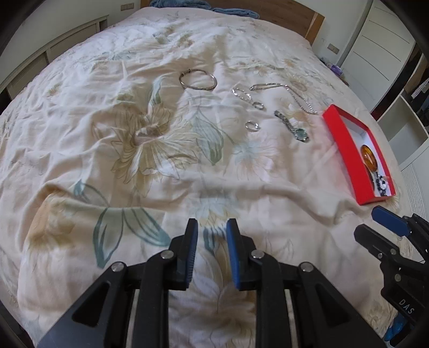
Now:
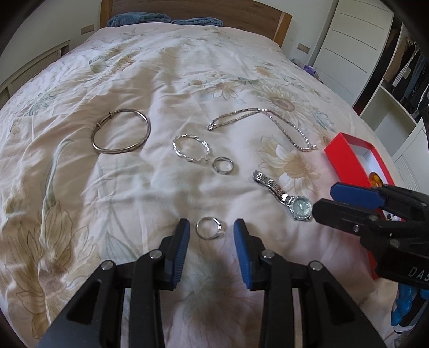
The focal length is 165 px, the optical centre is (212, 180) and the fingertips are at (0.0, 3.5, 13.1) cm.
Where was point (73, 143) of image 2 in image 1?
[170, 78]
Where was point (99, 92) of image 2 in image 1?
[180, 56]
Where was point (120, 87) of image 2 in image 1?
[195, 56]
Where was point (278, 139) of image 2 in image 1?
[290, 101]
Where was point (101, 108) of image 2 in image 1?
[183, 65]
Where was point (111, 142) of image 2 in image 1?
[193, 83]
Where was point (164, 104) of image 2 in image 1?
[224, 71]
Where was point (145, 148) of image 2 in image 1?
[215, 90]
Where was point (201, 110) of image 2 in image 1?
[245, 79]
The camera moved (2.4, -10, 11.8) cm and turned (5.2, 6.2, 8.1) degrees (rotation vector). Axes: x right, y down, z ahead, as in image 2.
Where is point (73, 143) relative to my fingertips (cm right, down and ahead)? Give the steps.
Match in image 1: (170, 78)
Lens distortion: too large to triangulate
Depth ≈ 12.3 cm
Right of the camera ≈ -14.5 cm
Down from the camera ≈ -3.8 cm
Offset = (right, down, depth) - fingertips = (-14.5, -3.8, 12.3) - (0.0, 3.5, 13.1) = (-14.5, -7.3, -0.8) cm
Would the fingertips close on that exact spot? no
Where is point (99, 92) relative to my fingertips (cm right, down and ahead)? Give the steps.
Match in image 1: (180, 56)
Lens distortion: too large to triangulate
Depth ≈ 15.6 cm
Right of the camera ≈ -15.0 cm
Down from the camera ≈ -11.6 cm
Offset = (right, down, depth) - fingertips = (-15.0, -11.6, 15.6) - (0.0, 3.5, 13.1) = (-15.0, -15.1, 2.5) cm
Would the fingertips close on that exact spot? no
